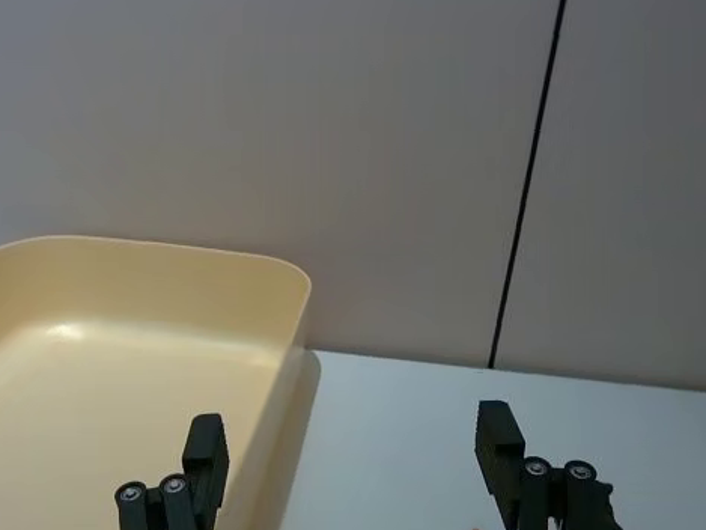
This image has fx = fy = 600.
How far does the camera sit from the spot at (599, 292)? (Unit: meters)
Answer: about 0.446 m
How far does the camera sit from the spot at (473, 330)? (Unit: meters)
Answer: about 0.478 m
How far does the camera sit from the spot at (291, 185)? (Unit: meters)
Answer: about 0.439 m
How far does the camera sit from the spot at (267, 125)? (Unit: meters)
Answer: about 0.420 m
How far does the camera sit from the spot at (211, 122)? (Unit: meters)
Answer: about 0.423 m
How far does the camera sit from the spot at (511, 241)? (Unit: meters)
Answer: about 0.442 m
